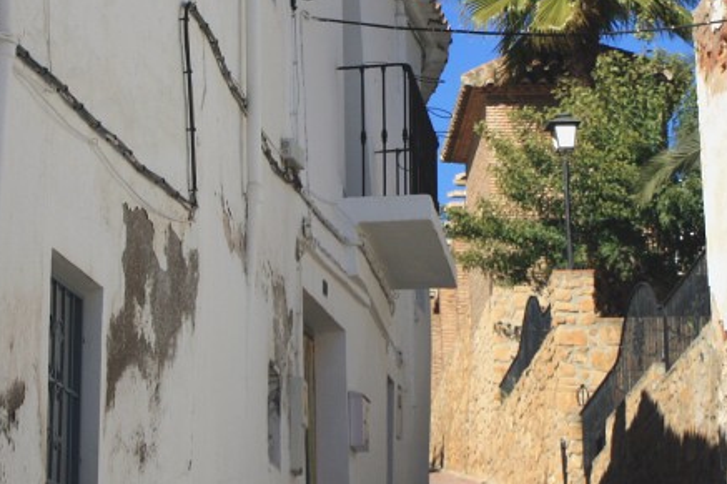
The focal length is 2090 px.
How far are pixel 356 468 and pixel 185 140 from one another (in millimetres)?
5975

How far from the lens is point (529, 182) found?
31.8 metres

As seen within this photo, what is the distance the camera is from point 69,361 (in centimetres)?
860

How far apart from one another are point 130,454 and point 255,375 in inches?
112

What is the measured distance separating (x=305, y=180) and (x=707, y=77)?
29.7 feet

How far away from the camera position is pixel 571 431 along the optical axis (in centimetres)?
2819

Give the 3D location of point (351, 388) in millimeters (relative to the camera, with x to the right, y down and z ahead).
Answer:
(-88, 1097, 15831)

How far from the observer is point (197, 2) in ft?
36.0

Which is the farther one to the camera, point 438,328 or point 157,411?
point 438,328

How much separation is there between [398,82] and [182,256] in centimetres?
792

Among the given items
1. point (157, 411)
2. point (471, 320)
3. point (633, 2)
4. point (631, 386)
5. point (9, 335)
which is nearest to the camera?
point (9, 335)

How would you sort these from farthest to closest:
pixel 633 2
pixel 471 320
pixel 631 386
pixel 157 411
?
pixel 471 320 → pixel 633 2 → pixel 631 386 → pixel 157 411

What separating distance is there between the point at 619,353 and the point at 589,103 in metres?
4.39

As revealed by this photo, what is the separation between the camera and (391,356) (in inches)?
756

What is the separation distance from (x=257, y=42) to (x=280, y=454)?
2.49 meters

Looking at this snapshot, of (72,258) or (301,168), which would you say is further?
(301,168)

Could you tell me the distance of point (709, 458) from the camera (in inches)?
820

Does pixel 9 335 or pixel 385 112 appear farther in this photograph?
pixel 385 112

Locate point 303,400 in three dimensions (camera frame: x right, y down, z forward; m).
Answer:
(-0.38, 1.00, 13.34)

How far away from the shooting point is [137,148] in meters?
9.51

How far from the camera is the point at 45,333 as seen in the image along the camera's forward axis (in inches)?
316

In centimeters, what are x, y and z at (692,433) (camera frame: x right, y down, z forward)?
(337, 195, 2156)

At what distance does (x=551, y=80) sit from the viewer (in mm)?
32881
